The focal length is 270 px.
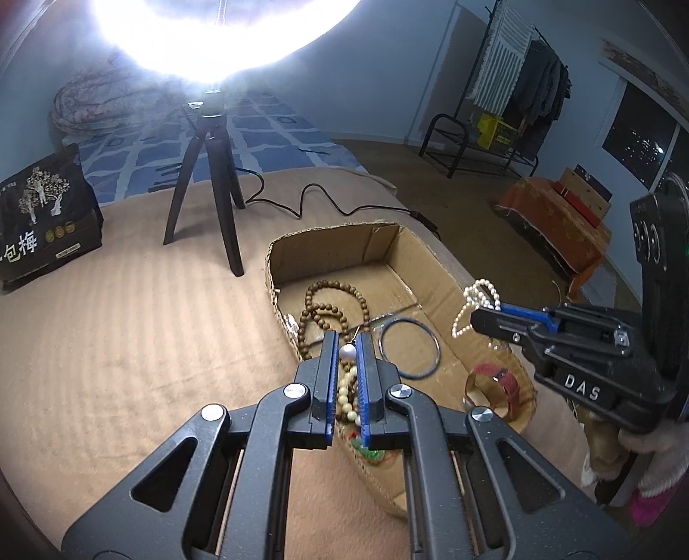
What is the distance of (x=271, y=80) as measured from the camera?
1.145 metres

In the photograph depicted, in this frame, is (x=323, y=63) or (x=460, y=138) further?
(x=460, y=138)

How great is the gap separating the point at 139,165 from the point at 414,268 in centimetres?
60.7

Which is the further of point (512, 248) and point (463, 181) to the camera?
point (463, 181)

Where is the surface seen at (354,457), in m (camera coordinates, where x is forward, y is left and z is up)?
(0.131, -0.006, -0.112)

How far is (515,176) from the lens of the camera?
91.55 inches

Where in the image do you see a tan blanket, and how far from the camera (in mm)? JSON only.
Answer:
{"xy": [128, 327], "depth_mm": 200}

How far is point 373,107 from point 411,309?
5.677 feet

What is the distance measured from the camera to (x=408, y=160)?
163.9 cm

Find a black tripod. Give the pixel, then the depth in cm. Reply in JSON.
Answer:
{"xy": [216, 180], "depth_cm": 23.9}

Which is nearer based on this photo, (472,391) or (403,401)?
(403,401)

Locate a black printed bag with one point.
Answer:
(39, 225)

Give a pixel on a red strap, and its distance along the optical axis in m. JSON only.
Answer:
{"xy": [503, 384], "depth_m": 0.181}

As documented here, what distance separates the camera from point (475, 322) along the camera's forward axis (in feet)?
0.533

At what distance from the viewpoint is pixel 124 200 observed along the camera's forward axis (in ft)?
1.032

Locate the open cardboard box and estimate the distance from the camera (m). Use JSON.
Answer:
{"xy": [379, 245], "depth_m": 0.319}

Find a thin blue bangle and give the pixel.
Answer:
(409, 347)

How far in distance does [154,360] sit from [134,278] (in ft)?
0.377

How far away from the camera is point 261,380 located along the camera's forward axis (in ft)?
0.685

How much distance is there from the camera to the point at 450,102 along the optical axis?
1.725 meters

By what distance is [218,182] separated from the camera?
0.241 metres

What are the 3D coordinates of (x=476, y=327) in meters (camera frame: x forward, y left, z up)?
(0.161, -0.089, -0.037)

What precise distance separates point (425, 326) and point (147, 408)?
0.954 feet
